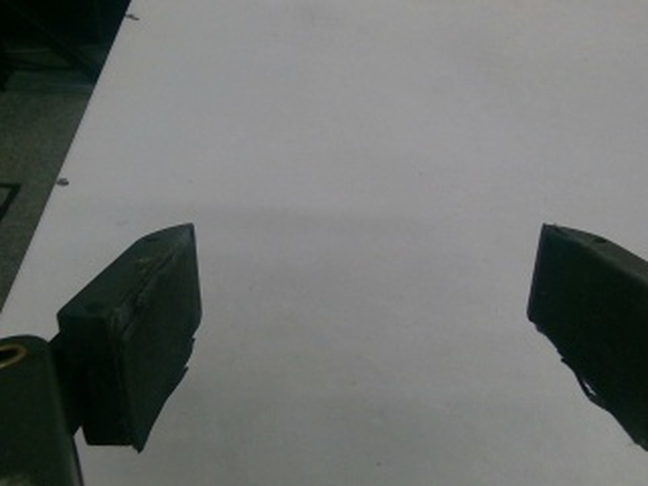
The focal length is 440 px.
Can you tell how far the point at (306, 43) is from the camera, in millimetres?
It's roughly 259 millimetres from the lens.

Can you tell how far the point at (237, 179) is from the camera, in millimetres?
It's roughly 186 millimetres from the lens.

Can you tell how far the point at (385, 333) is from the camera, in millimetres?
It's roughly 151 millimetres from the lens.

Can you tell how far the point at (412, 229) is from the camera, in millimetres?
It's roughly 181 millimetres from the lens.

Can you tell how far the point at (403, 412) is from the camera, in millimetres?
It's roughly 136 millimetres from the lens.

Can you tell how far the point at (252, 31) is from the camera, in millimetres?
It's roughly 260 millimetres from the lens.

